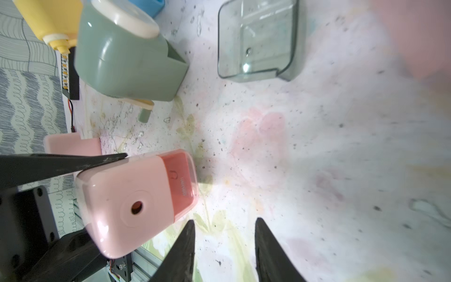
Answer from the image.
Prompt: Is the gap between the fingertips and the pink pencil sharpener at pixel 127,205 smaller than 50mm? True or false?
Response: false

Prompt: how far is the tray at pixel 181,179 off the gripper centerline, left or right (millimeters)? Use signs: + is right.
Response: -38

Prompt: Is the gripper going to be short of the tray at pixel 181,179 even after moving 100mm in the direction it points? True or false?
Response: false

